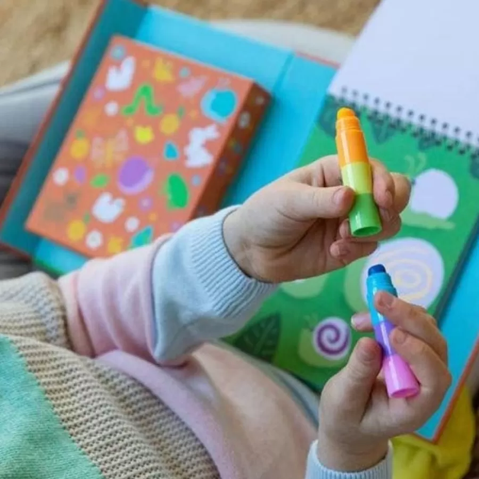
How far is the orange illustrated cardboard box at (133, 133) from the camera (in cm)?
128.8
